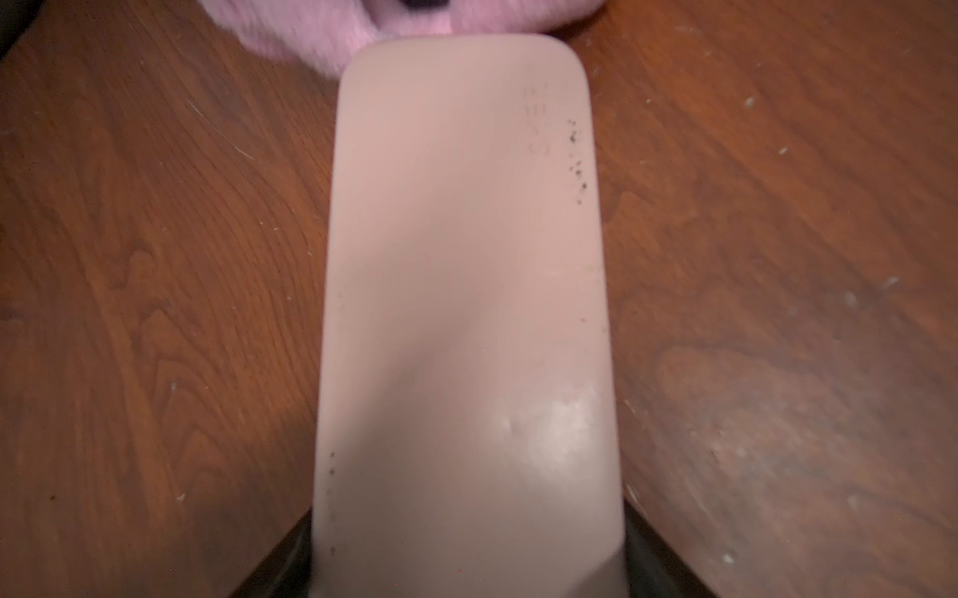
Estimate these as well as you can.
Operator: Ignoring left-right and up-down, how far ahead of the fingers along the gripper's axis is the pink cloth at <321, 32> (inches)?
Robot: Around 2.4 inches forward.
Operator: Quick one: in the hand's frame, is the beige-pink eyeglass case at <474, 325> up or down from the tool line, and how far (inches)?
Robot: Go 1.7 inches up.
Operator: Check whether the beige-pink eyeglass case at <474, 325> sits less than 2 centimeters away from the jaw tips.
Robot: no
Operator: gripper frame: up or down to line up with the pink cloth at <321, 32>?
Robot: It's up.
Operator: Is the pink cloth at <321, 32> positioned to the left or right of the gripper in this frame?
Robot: Confirmed: left.
